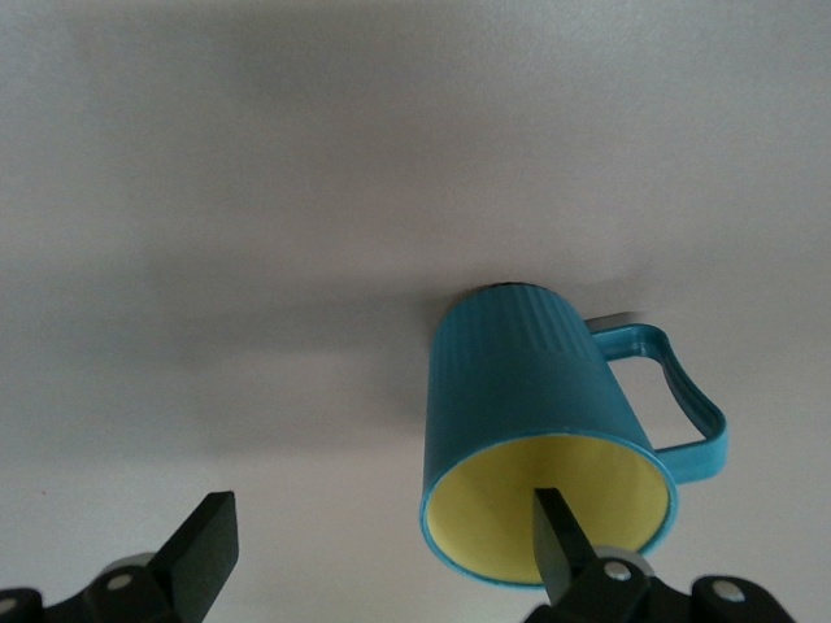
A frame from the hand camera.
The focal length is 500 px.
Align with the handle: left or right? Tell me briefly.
For the handle, it's right.

